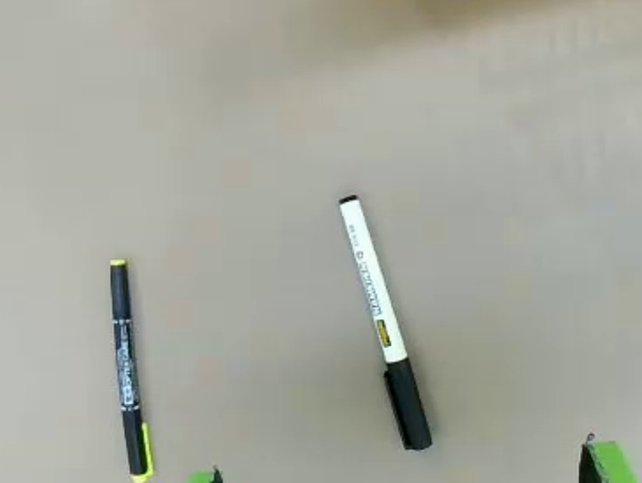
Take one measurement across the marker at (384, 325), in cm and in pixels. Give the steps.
Actual size ≈ 13.8 cm
Opposite edges: (348, 196), (419, 448)
Apparent size = √((419 − 348)² + (448 − 196)²) = 262 px
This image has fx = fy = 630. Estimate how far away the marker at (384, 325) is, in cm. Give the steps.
Depth = focal length × actual size ÷ apparent size = 630 × 13.8 ÷ 262 = 33.2 cm
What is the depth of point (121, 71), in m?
0.336
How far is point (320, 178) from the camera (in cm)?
32.9
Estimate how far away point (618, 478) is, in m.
0.117
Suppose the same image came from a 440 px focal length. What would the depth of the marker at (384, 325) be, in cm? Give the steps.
Depth = focal length × actual size ÷ apparent size = 440 × 13.8 ÷ 262 = 23.2 cm
